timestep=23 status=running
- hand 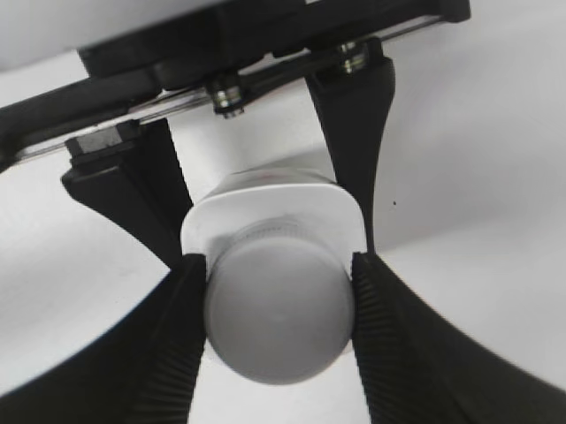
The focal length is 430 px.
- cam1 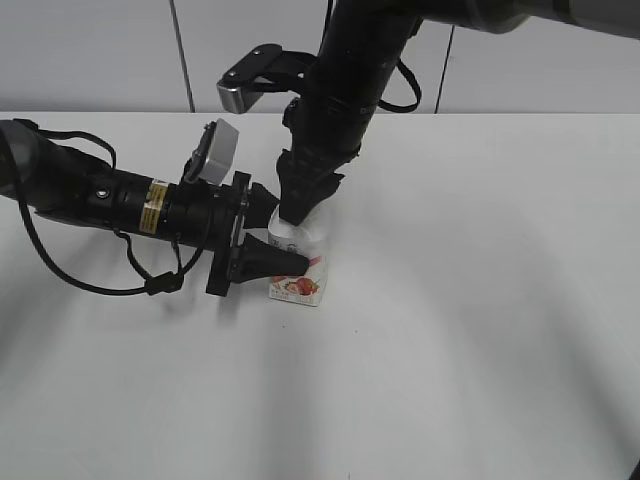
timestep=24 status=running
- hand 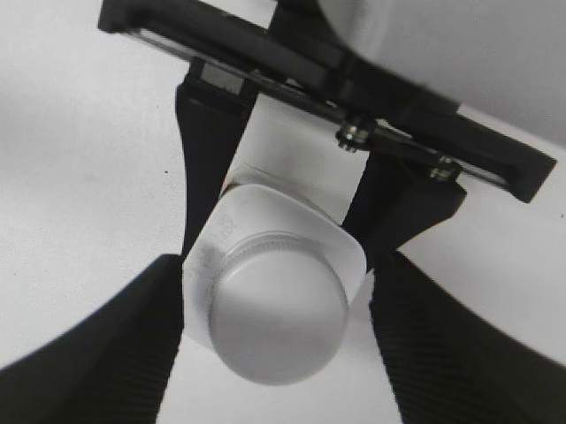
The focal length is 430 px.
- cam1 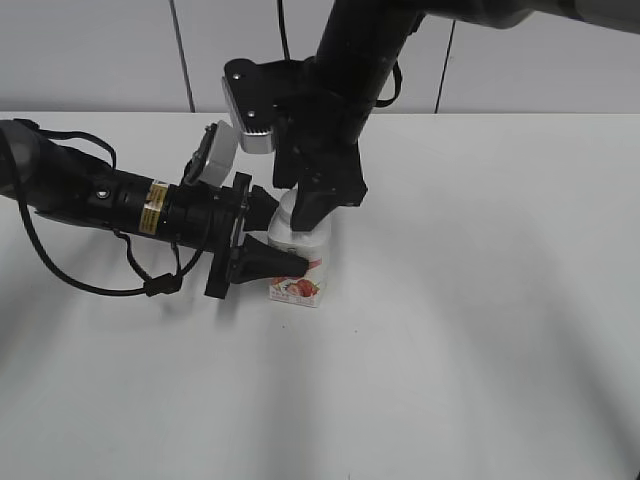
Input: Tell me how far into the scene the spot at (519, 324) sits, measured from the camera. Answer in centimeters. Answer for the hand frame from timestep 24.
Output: 25.7
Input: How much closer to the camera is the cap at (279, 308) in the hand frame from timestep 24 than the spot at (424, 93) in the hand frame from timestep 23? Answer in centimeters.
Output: 10.3
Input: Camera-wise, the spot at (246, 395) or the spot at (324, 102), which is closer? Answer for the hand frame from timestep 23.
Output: spot at (324, 102)
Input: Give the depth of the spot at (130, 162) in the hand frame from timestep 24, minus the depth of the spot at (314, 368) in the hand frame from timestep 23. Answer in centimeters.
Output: 12.1
